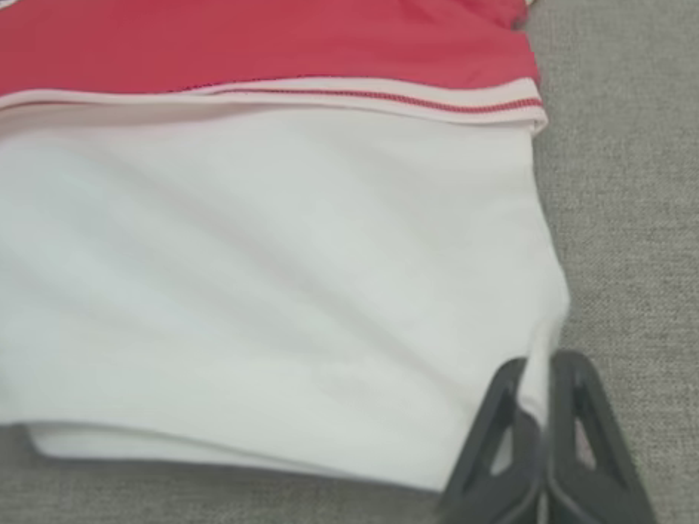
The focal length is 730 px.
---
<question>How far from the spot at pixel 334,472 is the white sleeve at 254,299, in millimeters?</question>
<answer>They're about 35 millimetres apart.</answer>
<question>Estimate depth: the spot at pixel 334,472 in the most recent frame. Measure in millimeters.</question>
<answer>Close to 122 millimetres.</answer>
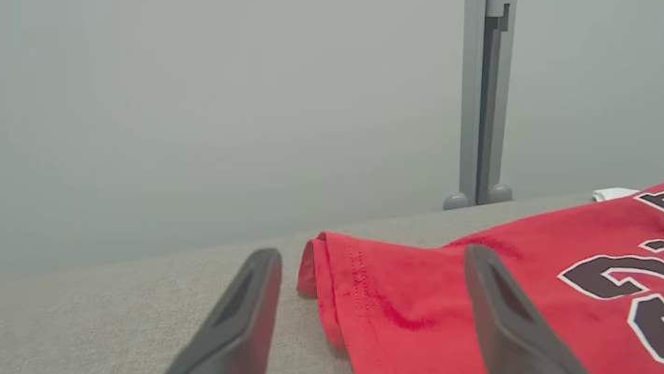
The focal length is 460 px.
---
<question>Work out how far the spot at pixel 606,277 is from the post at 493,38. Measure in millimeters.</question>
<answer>Approximately 447 millimetres.</answer>
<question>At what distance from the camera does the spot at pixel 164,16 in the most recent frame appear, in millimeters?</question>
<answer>About 535 millimetres.</answer>
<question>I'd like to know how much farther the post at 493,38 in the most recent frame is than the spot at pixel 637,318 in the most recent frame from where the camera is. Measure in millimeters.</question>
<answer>Around 394 millimetres deeper.</answer>
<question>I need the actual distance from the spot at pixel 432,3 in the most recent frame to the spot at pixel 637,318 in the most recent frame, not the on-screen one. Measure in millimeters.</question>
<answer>Somewhere around 460 millimetres.</answer>
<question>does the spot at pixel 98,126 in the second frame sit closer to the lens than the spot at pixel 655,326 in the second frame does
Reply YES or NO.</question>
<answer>NO</answer>
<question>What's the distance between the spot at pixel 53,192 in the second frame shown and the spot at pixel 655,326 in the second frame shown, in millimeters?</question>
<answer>The distance is about 631 millimetres.</answer>
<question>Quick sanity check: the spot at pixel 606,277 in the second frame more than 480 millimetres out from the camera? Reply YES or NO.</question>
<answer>NO</answer>
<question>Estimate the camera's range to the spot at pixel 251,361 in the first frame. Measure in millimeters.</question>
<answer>Somewhere near 134 millimetres.</answer>
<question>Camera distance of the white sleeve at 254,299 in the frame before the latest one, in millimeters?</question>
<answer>140 millimetres from the camera.</answer>
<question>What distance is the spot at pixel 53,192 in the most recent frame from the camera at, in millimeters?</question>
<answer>That's 596 millimetres.</answer>
